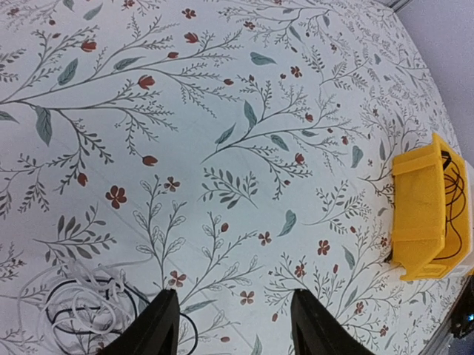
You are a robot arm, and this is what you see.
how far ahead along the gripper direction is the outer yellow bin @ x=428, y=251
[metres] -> 0.096 metres
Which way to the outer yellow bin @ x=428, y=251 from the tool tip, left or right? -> right
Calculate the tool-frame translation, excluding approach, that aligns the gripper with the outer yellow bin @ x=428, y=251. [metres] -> 0.215 metres to the right / 0.083 metres down
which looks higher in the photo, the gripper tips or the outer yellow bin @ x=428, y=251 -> the outer yellow bin @ x=428, y=251
